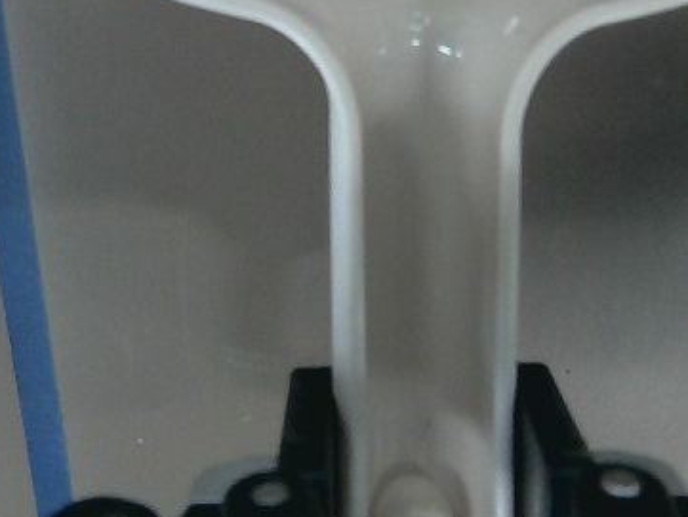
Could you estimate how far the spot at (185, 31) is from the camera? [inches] 7.8
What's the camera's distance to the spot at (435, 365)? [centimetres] 15.7
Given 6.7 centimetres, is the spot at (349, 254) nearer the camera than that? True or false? False.
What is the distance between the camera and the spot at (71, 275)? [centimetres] 21.9
